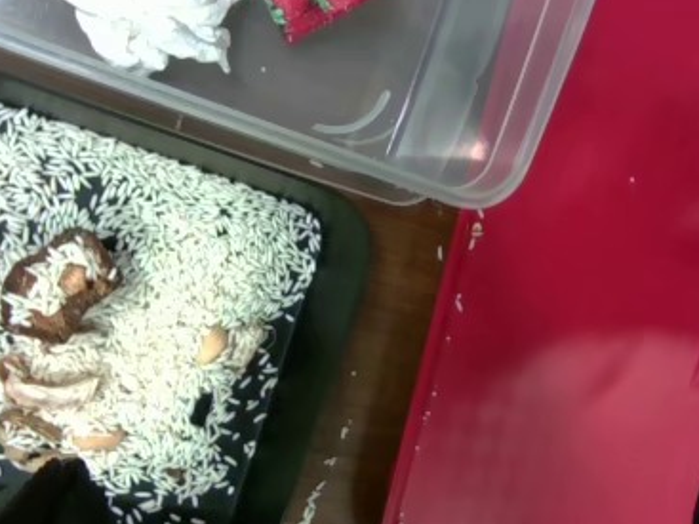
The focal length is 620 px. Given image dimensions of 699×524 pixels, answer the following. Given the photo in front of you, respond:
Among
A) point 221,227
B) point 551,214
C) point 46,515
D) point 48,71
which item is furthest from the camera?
point 551,214

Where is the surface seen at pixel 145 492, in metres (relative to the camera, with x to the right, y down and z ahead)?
(-0.089, 0.101, 0.277)

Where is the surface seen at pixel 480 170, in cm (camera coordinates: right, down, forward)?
(4.3, -3.0, 19.9)

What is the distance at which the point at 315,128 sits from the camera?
10.71 inches

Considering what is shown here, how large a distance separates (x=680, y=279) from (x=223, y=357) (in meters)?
0.262

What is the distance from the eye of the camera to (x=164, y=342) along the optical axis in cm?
26.8

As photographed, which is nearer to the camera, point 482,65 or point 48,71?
point 48,71

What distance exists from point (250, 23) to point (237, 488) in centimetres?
20.5

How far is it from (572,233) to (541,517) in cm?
16.4

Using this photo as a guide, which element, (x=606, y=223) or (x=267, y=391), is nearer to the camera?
(x=267, y=391)

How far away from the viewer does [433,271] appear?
0.999 feet

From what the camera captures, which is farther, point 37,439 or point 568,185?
point 568,185

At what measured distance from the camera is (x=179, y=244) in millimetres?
265

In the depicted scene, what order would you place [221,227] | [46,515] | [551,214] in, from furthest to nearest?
[551,214] > [221,227] > [46,515]

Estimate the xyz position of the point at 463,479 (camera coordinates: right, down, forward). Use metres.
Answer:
(0.061, 0.116, 0.324)

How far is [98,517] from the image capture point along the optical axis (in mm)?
97

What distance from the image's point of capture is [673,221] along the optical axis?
1.117ft

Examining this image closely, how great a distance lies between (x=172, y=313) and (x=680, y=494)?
330 millimetres

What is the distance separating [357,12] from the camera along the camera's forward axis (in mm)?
271

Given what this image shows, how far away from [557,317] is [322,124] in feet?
0.532

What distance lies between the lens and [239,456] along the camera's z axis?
28.8 cm

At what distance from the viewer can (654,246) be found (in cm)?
33.9

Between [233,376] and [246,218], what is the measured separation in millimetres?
71
